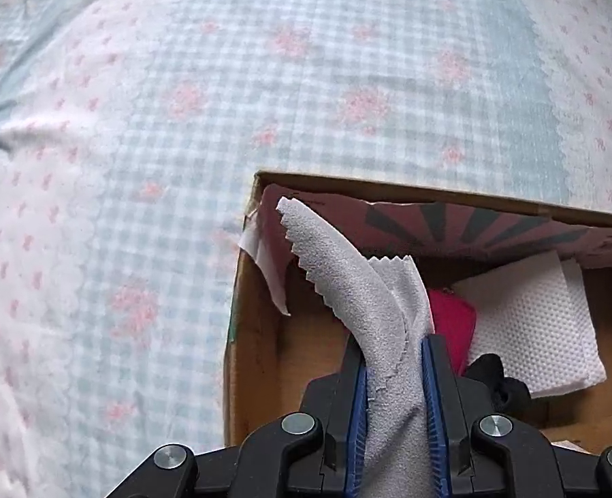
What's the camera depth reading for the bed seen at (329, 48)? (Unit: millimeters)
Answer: 386 mm
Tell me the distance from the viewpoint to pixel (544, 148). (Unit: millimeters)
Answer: 349 mm
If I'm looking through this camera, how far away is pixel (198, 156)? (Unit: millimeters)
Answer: 350 mm
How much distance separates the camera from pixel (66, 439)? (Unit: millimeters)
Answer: 275 mm
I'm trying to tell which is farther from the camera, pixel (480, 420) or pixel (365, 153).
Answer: Pixel (365, 153)
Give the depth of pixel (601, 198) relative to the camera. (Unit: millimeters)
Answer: 331 mm
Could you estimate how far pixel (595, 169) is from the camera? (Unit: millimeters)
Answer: 341 mm
